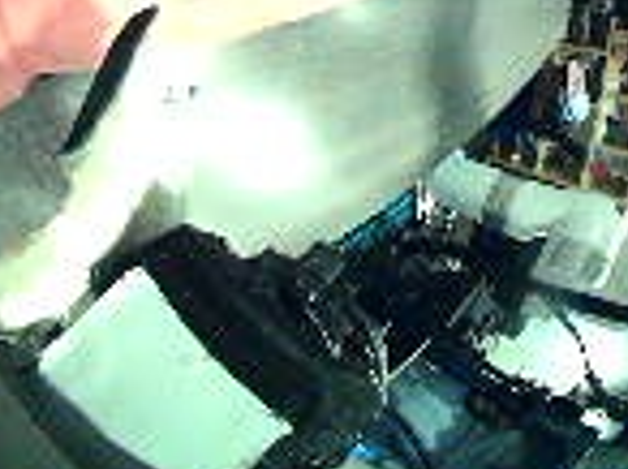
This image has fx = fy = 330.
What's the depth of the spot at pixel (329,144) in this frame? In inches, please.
10.7
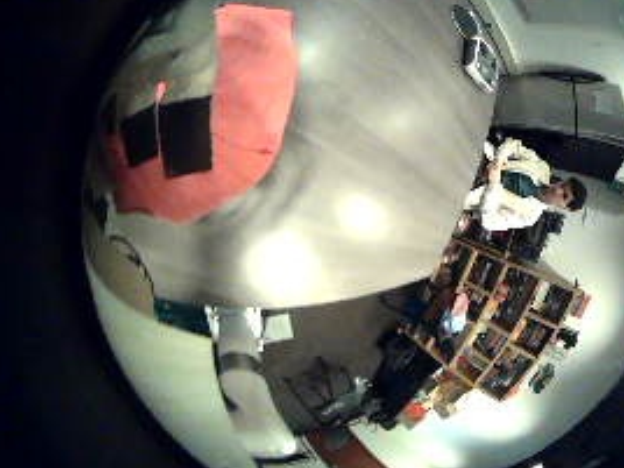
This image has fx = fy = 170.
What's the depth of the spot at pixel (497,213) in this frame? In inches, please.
24.3
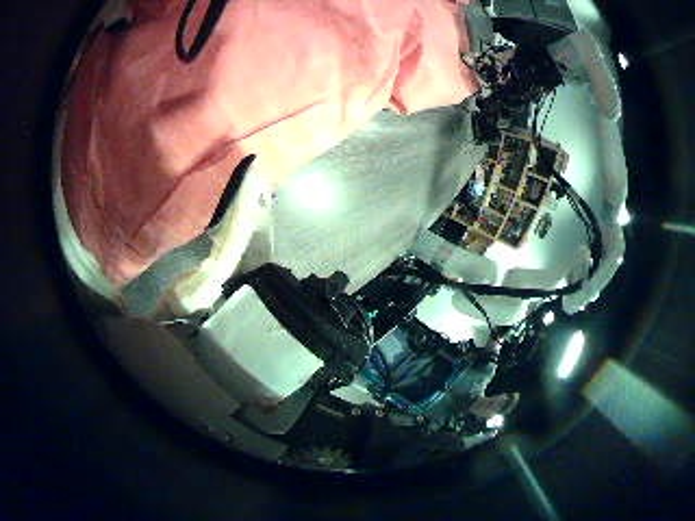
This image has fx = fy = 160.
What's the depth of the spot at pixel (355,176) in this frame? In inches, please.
6.5
